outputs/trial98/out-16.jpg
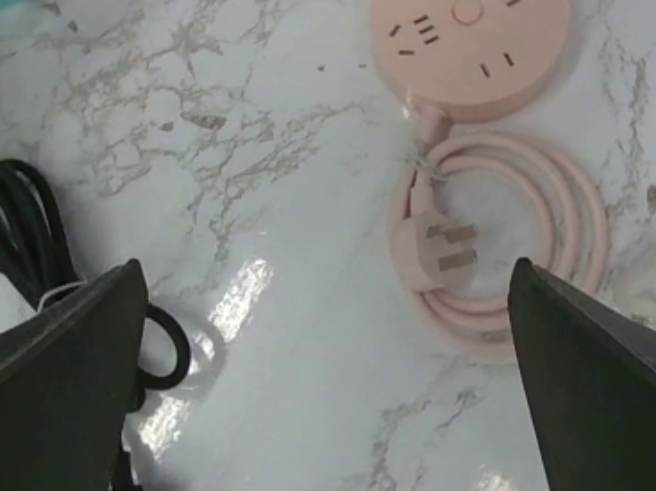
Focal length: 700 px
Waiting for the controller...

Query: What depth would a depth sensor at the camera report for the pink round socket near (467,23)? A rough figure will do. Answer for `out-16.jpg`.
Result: 13 inches
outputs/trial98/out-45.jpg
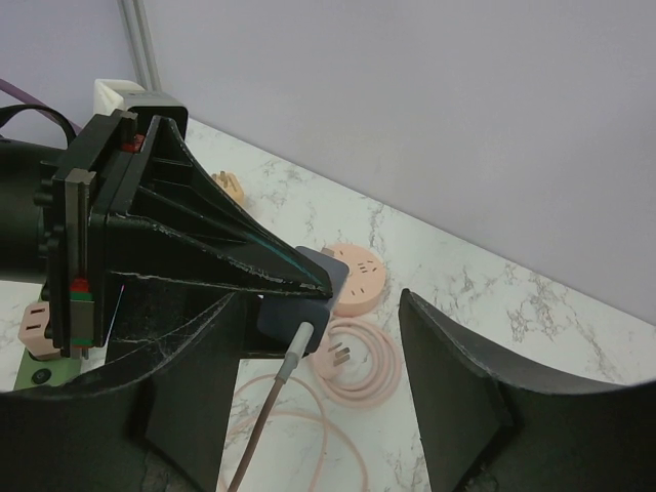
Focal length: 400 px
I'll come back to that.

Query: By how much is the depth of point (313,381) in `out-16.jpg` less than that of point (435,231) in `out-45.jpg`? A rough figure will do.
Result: 11 inches
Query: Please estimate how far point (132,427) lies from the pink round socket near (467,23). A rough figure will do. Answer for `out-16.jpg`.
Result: 10 inches
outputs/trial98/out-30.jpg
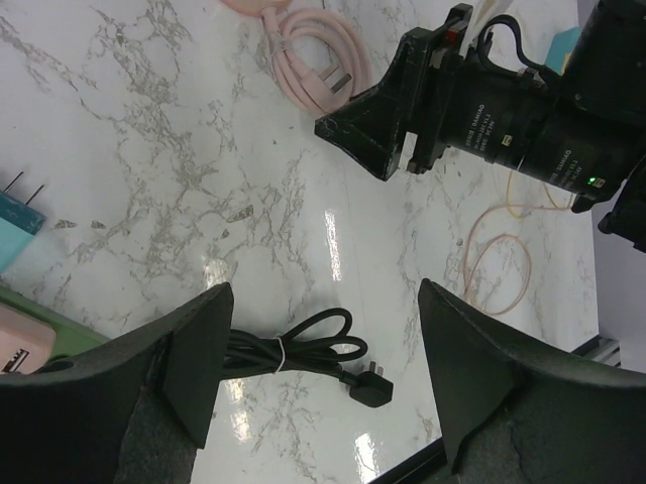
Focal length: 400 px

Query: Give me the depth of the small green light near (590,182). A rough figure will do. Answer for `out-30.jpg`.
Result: 9 inches
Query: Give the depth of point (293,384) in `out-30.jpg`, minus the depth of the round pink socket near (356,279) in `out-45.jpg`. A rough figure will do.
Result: -6 inches
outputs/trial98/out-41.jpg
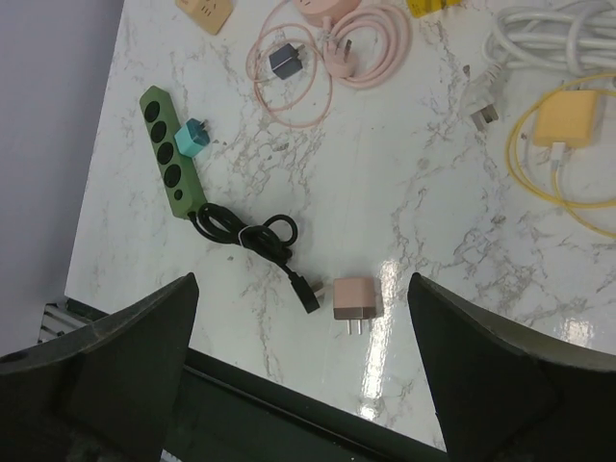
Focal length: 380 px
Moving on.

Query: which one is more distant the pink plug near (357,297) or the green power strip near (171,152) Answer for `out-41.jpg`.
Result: The green power strip
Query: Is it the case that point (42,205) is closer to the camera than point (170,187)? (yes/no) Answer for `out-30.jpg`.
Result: Yes
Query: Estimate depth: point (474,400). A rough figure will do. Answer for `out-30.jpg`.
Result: 4 inches
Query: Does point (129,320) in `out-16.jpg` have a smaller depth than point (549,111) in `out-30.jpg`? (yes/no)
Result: Yes
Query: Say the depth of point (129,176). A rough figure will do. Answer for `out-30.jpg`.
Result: 11 inches
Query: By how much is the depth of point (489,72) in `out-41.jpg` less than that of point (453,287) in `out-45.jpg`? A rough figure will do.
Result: 8 inches
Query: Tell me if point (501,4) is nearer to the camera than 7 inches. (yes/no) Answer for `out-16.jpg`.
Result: No
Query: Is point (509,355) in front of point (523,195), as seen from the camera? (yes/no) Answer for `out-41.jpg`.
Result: Yes
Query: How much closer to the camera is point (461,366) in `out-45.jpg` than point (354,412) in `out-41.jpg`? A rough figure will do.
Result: 13 inches
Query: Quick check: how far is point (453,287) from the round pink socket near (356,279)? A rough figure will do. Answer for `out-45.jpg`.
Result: 6 inches
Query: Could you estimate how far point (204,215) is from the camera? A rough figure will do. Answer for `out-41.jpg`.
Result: 20 inches
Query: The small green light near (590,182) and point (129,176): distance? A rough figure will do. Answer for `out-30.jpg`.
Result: 12 inches
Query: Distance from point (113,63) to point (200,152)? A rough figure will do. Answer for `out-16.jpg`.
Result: 3 inches
